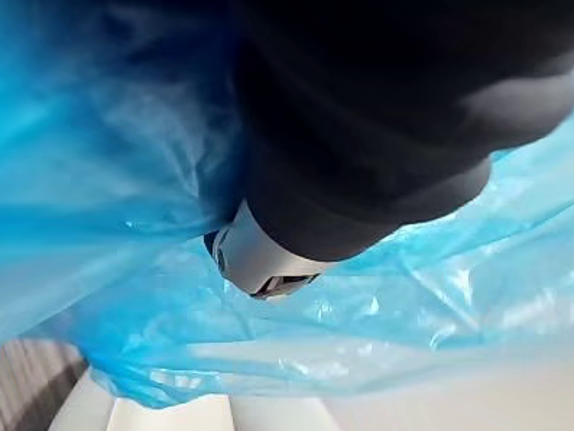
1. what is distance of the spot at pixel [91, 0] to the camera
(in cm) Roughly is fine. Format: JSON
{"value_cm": 10}
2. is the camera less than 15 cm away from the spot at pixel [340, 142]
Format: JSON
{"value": true}
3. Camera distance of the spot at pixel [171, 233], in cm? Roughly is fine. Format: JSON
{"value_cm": 13}
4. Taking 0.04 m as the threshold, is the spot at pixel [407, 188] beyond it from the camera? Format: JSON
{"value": true}
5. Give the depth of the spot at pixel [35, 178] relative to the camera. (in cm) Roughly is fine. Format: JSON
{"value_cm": 11}
